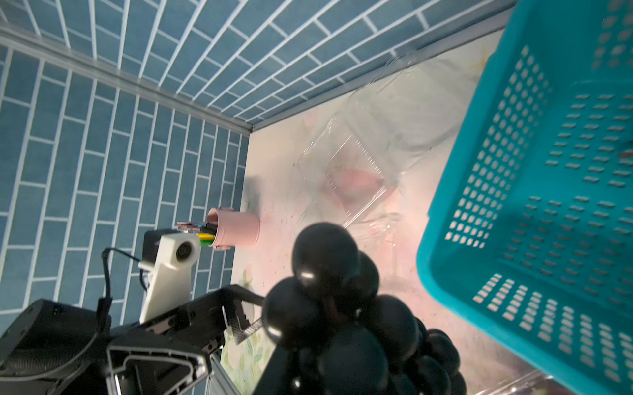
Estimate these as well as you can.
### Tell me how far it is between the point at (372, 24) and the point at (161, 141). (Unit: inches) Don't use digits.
twenty-four inches

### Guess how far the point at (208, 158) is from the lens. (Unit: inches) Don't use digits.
twenty-eight inches

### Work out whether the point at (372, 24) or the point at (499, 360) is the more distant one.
the point at (372, 24)

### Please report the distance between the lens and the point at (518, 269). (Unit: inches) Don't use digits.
nine inches

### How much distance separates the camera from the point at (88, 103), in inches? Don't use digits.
twenty-one inches

